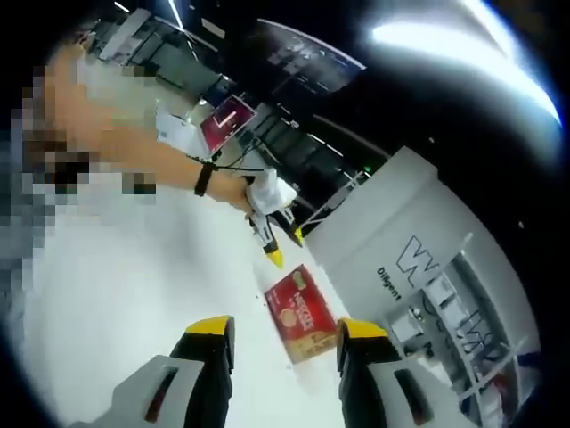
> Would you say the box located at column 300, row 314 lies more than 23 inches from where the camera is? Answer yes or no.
No
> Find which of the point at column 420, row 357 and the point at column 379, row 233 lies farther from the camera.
The point at column 379, row 233
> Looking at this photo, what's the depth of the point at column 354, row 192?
104.1 inches
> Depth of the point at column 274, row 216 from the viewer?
16.4 inches
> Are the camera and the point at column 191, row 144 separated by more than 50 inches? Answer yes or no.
No
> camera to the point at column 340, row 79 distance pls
17.5 inches
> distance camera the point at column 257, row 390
11.5 inches
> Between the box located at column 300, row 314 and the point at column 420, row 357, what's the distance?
75.0 inches
